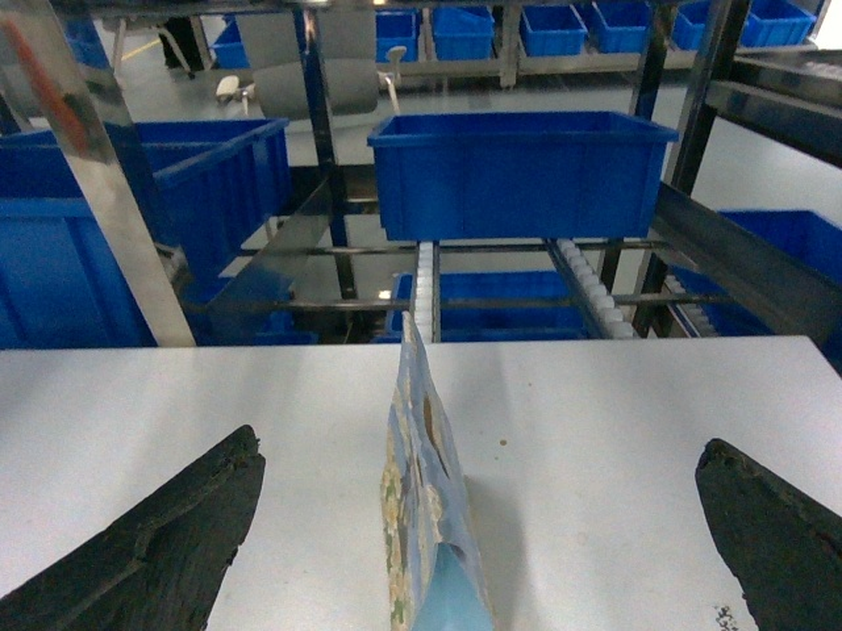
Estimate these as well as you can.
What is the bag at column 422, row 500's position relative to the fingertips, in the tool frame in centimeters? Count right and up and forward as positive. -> -1.4, -10.0, 7.5
